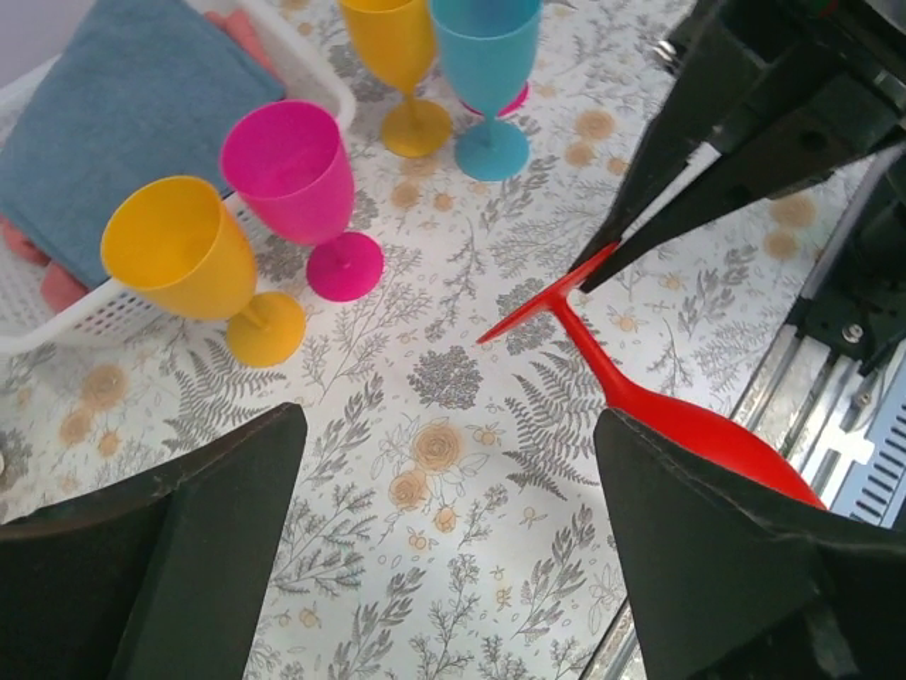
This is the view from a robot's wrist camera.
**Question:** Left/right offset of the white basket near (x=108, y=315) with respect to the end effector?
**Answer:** left by 28.5 cm

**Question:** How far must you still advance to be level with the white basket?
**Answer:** approximately 23.0 cm

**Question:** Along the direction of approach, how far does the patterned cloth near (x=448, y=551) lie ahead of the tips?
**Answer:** approximately 6.9 cm

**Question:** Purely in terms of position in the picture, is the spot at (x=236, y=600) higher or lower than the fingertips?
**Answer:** lower

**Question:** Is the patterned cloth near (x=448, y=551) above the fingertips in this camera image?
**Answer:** no

